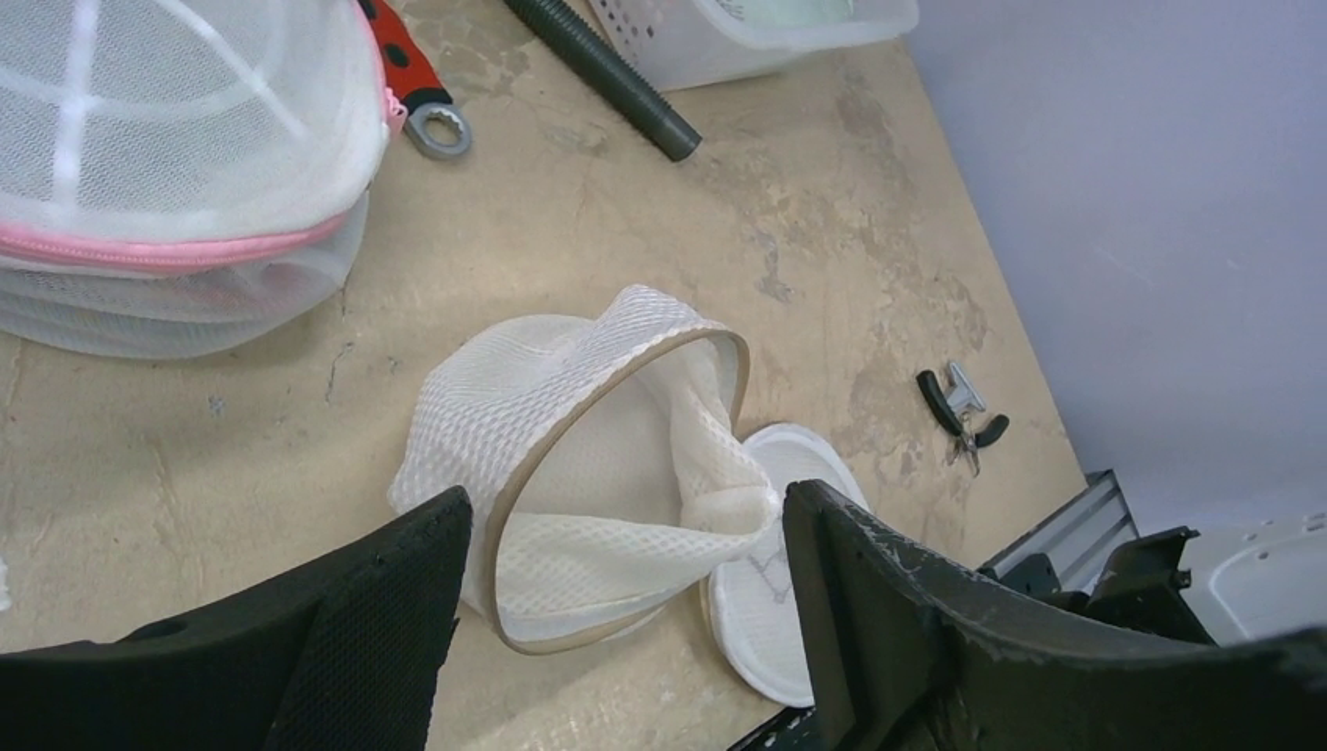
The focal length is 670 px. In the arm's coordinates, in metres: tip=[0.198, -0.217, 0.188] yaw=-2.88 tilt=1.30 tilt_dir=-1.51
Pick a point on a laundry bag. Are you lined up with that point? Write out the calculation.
Laundry bag: at (578, 410)
Spot straight below the gripper: (412, 579)
Gap right in the image ≈ 0.005 m
Gap up in the image ≈ 0.035 m
Image right, in the arm's axes = (cos(yaw), sin(yaw)) = (cos(-2.88), sin(-2.88)) = (-0.966, -0.259)
Image up, in the arm's axes = (-sin(yaw), cos(yaw)) = (0.259, -0.966)
Move = gap right × image right + gap up × image up = 0.005 × (-0.966, -0.259) + 0.035 × (0.259, -0.966) = (0.004, -0.035) m
Goal = tip + move = (0.198, -0.217) + (0.004, -0.035) = (0.202, -0.252) m
Length of the move = √(0.004² + (-0.035)²) = 0.035 m
Lined up (within 0.02 m)? 0.035 ≥ 0.02, so no
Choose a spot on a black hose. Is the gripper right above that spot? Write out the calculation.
Black hose: at (606, 71)
Spot straight below the gripper: (412, 579)
Gap right in the image ≈ 0.064 m
Gap up in the image ≈ 0.307 m
Image right, in the arm's axes = (cos(yaw), sin(yaw)) = (cos(-2.88), sin(-2.88)) = (-0.966, -0.259)
Image up, in the arm's axes = (-sin(yaw), cos(yaw)) = (0.259, -0.966)
Move = gap right × image right + gap up × image up = 0.064 × (-0.966, -0.259) + 0.307 × (0.259, -0.966) = (0.018, -0.313) m
Goal = tip + move = (0.198, -0.217) + (0.018, -0.313) = (0.216, -0.530) m
Length of the move = √(0.018² + (-0.313)²) = 0.314 m
Lined up (within 0.02 m)? 0.314 ≥ 0.02, so no
